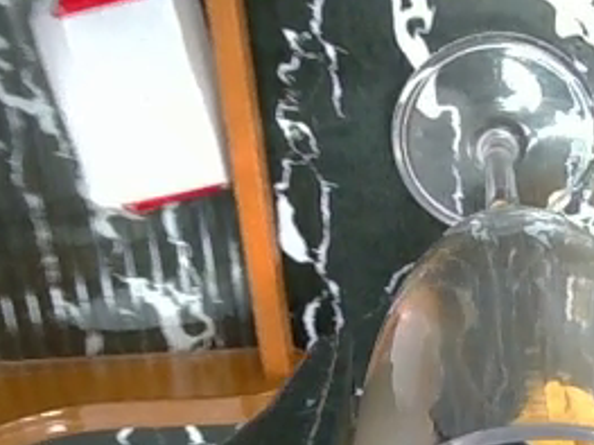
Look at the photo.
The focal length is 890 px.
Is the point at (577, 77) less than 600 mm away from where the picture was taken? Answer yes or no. Yes
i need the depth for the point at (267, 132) Roughly 317 mm
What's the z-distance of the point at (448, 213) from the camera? Roughly 315 mm
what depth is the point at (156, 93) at Roughly 296 mm
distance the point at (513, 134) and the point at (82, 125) Roughly 145 mm
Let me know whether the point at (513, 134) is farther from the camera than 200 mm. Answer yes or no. Yes
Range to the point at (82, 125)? Roughly 305 mm
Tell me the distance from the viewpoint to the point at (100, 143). Roughly 305 mm
